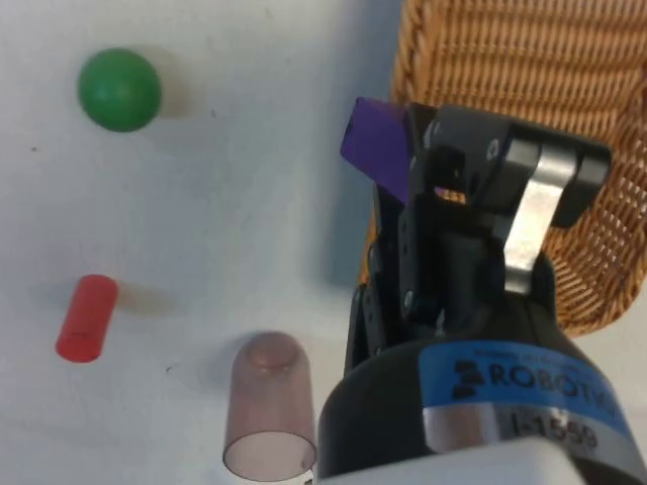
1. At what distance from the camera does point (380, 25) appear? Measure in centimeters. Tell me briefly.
The estimated depth of point (380, 25) from the camera is 34.6 cm.
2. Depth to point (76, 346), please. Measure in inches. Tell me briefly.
Relative to the camera, point (76, 346) sits at a depth of 16.2 in.
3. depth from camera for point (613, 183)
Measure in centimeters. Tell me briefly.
Along the camera's viewing axis, point (613, 183) is 40.3 cm out.
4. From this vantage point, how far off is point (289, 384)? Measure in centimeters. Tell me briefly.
From where the picture was taken, point (289, 384) is about 47.2 cm away.
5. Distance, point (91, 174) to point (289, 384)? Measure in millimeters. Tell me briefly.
The direct distance between point (91, 174) and point (289, 384) works out to 209 mm.
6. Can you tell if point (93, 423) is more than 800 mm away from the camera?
no
